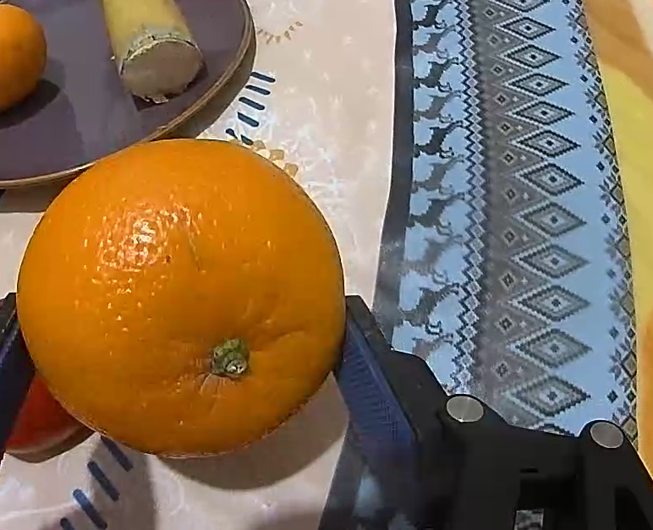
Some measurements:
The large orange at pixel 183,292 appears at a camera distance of 89 mm.
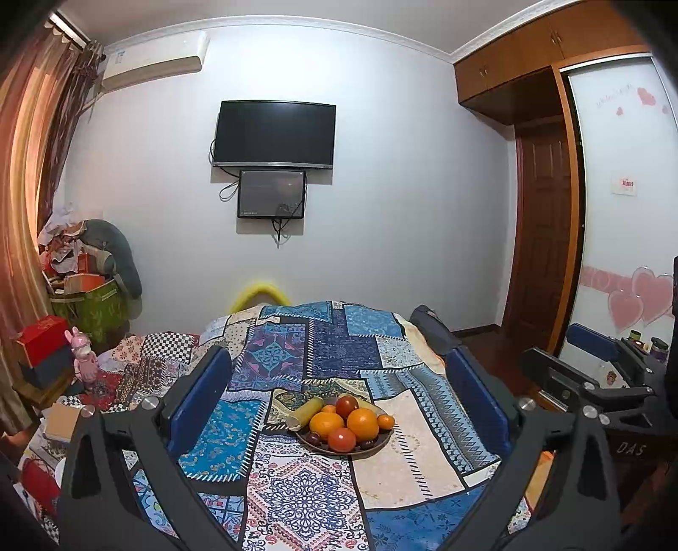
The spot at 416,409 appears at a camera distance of 490 mm.
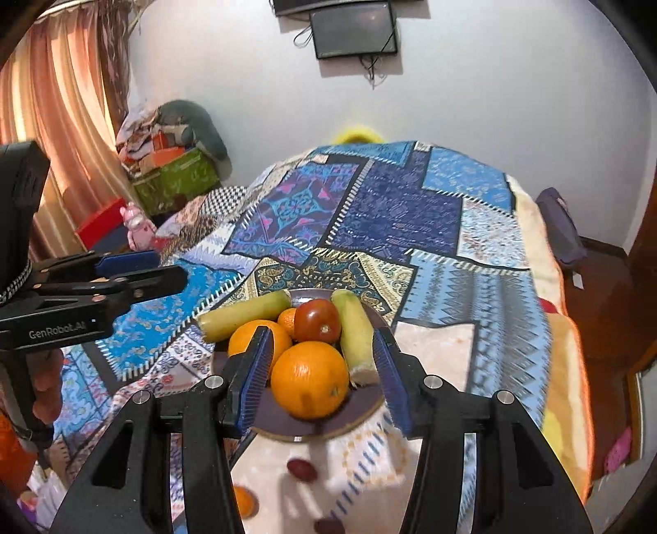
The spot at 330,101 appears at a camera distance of 1114 mm.
